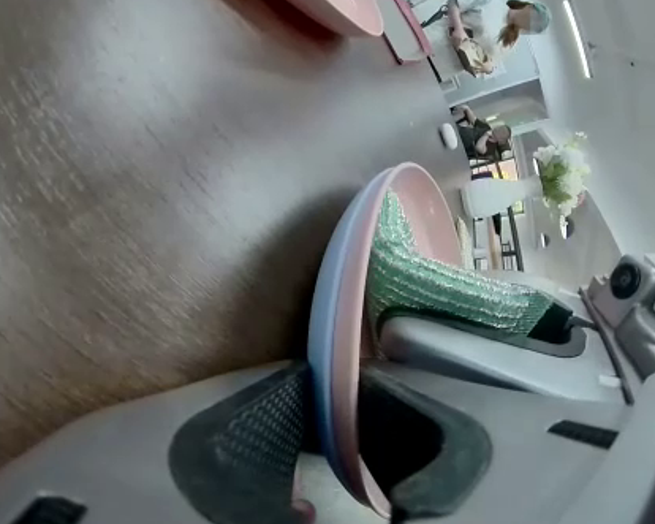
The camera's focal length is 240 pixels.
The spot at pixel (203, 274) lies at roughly 0.086 m from the camera.
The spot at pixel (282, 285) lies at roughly 0.115 m from the camera.
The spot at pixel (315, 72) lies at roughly 0.153 m from the camera.
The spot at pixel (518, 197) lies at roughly 0.483 m from the camera.
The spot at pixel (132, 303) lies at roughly 0.065 m from the camera.
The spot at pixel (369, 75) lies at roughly 0.231 m from the camera.
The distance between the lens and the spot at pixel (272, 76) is 0.120 m.
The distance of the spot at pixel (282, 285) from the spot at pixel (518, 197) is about 0.637 m.
